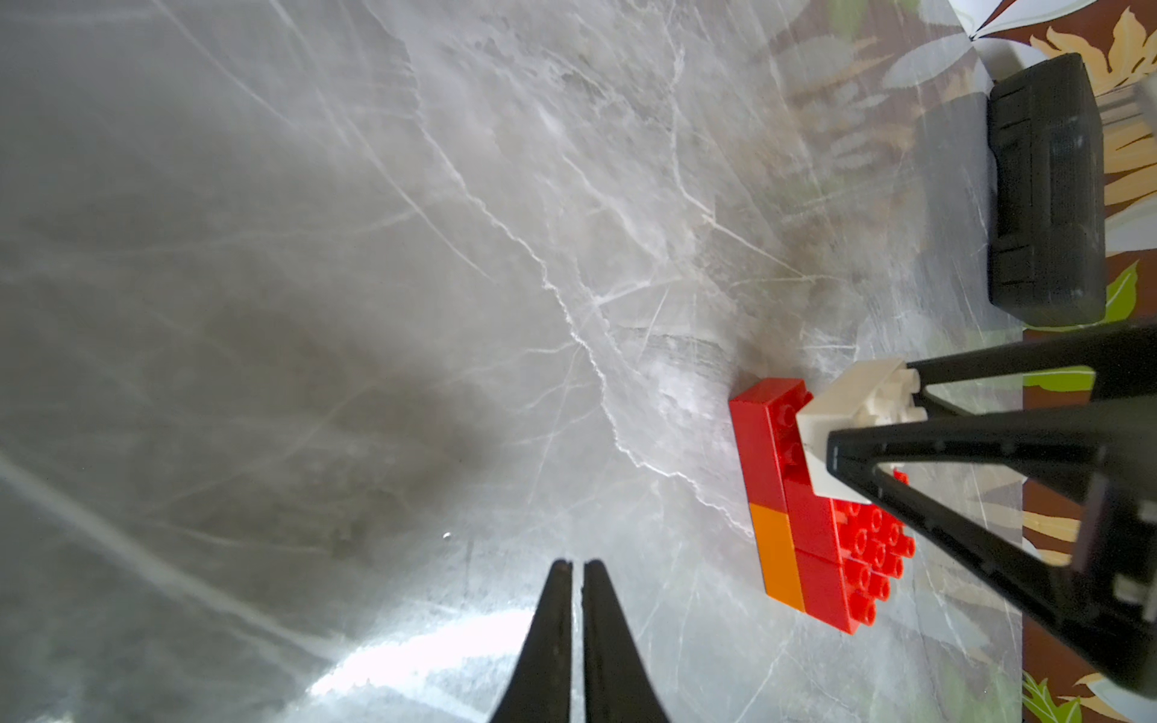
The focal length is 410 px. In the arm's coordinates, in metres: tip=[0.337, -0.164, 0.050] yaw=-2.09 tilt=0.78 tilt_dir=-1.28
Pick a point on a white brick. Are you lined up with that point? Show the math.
White brick: at (838, 414)
Spot straight below the gripper: (506, 538)
Error right in the image ≈ 0.108 m
Error up in the image ≈ 0.034 m
Image right, in the arm's axes = (cos(yaw), sin(yaw)) = (cos(-2.09), sin(-2.09)) = (-0.496, -0.868)
Image up, in the arm's axes = (-sin(yaw), cos(yaw)) = (0.868, -0.496)
Move = error right * image right + error up * image up = 0.108 * (-0.496, -0.868) + 0.034 * (0.868, -0.496) = (-0.024, -0.111) m
New position = tip + move = (0.337, -0.164) + (-0.024, -0.111) = (0.313, -0.275) m
Length of the move = sqrt((-0.024)^2 + (-0.111)^2) = 0.114 m
Lined up (within 0.02 m)? 0.114 >= 0.02, so no
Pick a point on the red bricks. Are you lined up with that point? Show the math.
Red bricks: at (819, 538)
Spot straight below the gripper: (506, 538)
Error right in the image ≈ 0.129 m
Error up in the image ≈ -0.016 m
Image right, in the arm's axes = (cos(yaw), sin(yaw)) = (cos(-2.09), sin(-2.09)) = (-0.496, -0.868)
Image up, in the arm's axes = (-sin(yaw), cos(yaw)) = (0.868, -0.496)
Move = error right * image right + error up * image up = 0.129 * (-0.496, -0.868) + (-0.016) * (0.868, -0.496) = (-0.078, -0.104) m
New position = tip + move = (0.337, -0.164) + (-0.078, -0.104) = (0.259, -0.268) m
Length of the move = sqrt((-0.078)^2 + (-0.104)^2) = 0.130 m
Lined up (within 0.02 m)? 0.130 >= 0.02, so no
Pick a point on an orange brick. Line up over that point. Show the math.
Orange brick: at (777, 557)
Spot straight below the gripper: (506, 538)
Error right in the image ≈ 0.132 m
Error up in the image ≈ -0.030 m
Image right, in the arm's axes = (cos(yaw), sin(yaw)) = (cos(-2.09), sin(-2.09)) = (-0.496, -0.868)
Image up, in the arm's axes = (-sin(yaw), cos(yaw)) = (0.868, -0.496)
Move = error right * image right + error up * image up = 0.132 * (-0.496, -0.868) + (-0.030) * (0.868, -0.496) = (-0.092, -0.100) m
New position = tip + move = (0.337, -0.164) + (-0.092, -0.100) = (0.245, -0.264) m
Length of the move = sqrt((-0.092)^2 + (-0.100)^2) = 0.136 m
Lined up before moving (within 0.02 m)? 0.136 >= 0.02, so no
